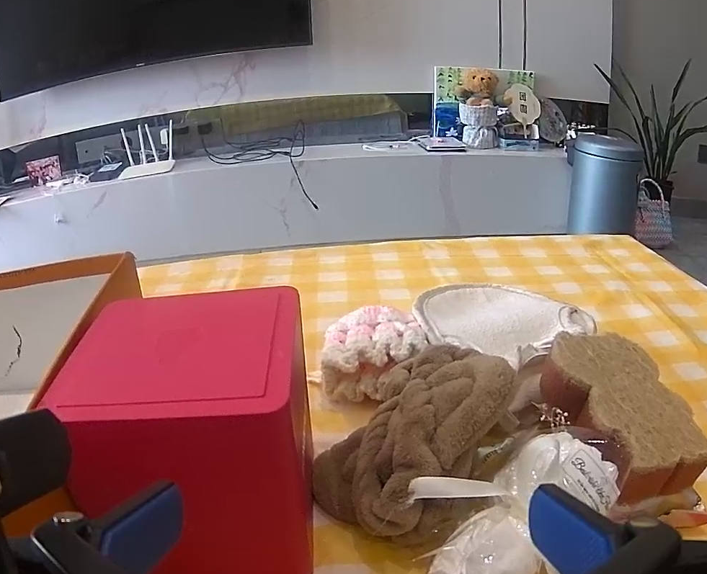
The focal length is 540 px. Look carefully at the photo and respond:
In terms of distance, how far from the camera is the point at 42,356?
0.379m

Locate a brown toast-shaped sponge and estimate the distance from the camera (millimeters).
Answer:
(633, 414), 246 millimeters

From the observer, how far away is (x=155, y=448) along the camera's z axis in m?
0.195

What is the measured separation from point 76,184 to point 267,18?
836 millimetres

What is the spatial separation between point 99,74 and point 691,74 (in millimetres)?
2259

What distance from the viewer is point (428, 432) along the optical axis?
0.807ft

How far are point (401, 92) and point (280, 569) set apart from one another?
1.794m

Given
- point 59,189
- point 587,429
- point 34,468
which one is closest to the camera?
point 34,468

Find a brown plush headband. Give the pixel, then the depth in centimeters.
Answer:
(416, 428), 24.6 centimeters

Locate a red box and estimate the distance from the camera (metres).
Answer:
(200, 421), 0.191 metres

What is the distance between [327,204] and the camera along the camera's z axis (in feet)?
5.590

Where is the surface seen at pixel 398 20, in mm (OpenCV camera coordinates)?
(151, -927, 1698)

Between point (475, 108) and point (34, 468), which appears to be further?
point (475, 108)

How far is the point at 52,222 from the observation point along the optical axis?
1.628 metres

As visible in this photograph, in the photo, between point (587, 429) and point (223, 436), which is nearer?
point (223, 436)

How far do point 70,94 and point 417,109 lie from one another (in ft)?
4.120

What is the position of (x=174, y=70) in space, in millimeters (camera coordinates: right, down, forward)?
(-616, -767, 1700)

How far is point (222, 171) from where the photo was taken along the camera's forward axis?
5.347 ft

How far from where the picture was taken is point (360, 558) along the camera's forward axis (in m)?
0.250

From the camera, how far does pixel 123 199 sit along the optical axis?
1.629 metres

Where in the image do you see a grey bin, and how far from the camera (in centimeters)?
(604,184), 153.3 centimeters
